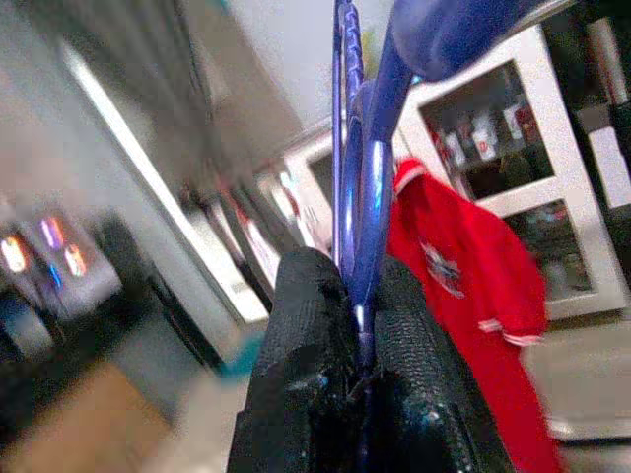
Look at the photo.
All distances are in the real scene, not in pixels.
distance from the spot at pixel (231,247) to the spot at pixel (577,209) is roughly 780 mm
The spot at pixel (256,369) sits 64 mm from the camera.
The direct distance between the spot at pixel (407,283) and the spot at pixel (434,247) works out to 522 mm.
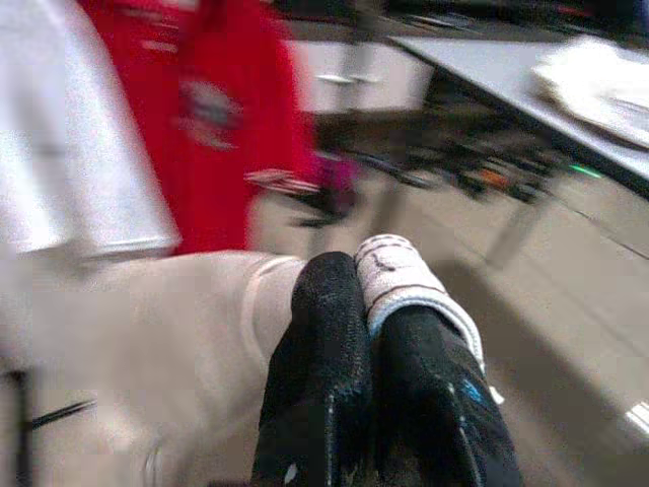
distance from the spot at pixel (387,458) to the spot at pixel (489,107) is roughly 556 mm
The spot at pixel (321,363) sits 59 mm from the camera.
The direct distance between the spot at pixel (370,353) and the spot at pixel (440,294) works out to 16 mm.
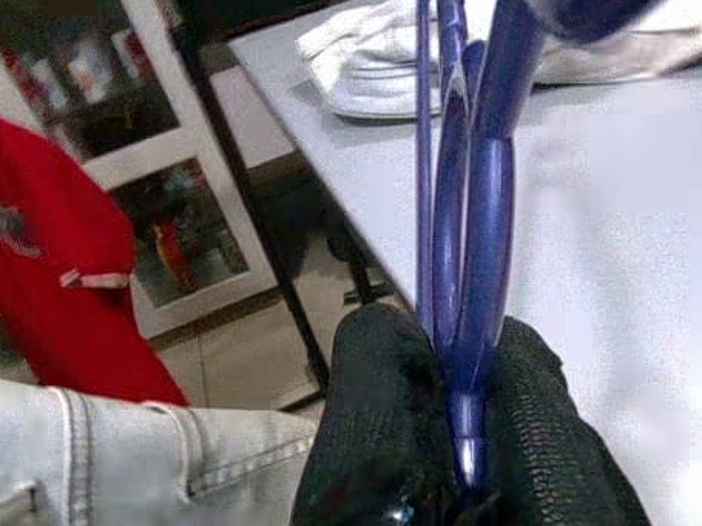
distance from the spot at pixel (31,296) to the spot at pixel (516,332) is roughly 849 mm
The spot at pixel (236,497) sits 286 mm from the camera.
The direct distance between the spot at pixel (236,497) and the spot at pixel (215,480) works out to 14 mm.
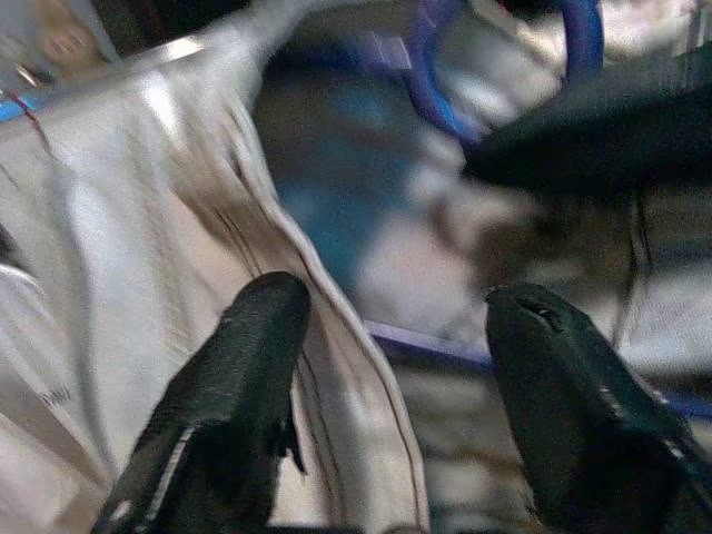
distance from the spot at pixel (184,168) to the spot at pixel (228,180) is roughly 15 mm
The spot at pixel (228,180) sits 106 mm from the camera.
The direct distance between the spot at pixel (521,184) and the spot at pixel (214,352) works out to 78 mm.
